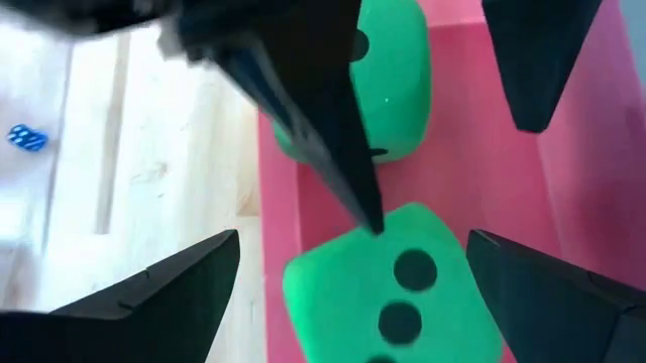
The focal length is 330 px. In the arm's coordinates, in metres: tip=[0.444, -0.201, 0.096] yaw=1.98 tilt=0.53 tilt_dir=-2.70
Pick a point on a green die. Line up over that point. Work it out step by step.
Green die: pixel (385, 301)
Where the gripper would land: (345, 243)
Offset right in the picture ≈ 0.013 m
Offset up in the picture ≈ -0.023 m
Picture right, in the arm's axes = (cos(yaw), sin(yaw)) = (cos(1.98), sin(1.98)) = (-0.398, 0.917)
Picture up, in the arm's axes = (-sin(yaw), cos(yaw)) = (-0.917, -0.398)
Move = offset right × picture right + offset up × picture up = 0.013 × (-0.398, 0.917) + (-0.023) × (-0.917, -0.398) = (0.016, 0.021) m
New position = tip + move = (0.444, -0.201) + (0.016, 0.021) = (0.460, -0.180) m
Length of the move = √(0.016² + 0.021²) = 0.026 m
Lined up already (within 0.02 m)? 0.026 ≥ 0.02, so no
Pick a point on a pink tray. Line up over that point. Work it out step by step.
Pink tray: pixel (548, 188)
Where the gripper would land: (345, 243)
Offset right in the picture ≈ 0.133 m
Offset up in the picture ≈ 0.035 m
Picture right, in the arm's axes = (cos(yaw), sin(yaw)) = (cos(1.98), sin(1.98)) = (-0.398, 0.917)
Picture up, in the arm's axes = (-sin(yaw), cos(yaw)) = (-0.917, -0.398)
Move = offset right × picture right + offset up × picture up = 0.133 × (-0.398, 0.917) + 0.035 × (-0.917, -0.398) = (-0.085, 0.108) m
New position = tip + move = (0.444, -0.201) + (-0.085, 0.108) = (0.359, -0.093) m
Length of the move = √((-0.085)² + 0.108²) = 0.137 m
Lined up already (within 0.02 m)? 0.137 ≥ 0.02, so no
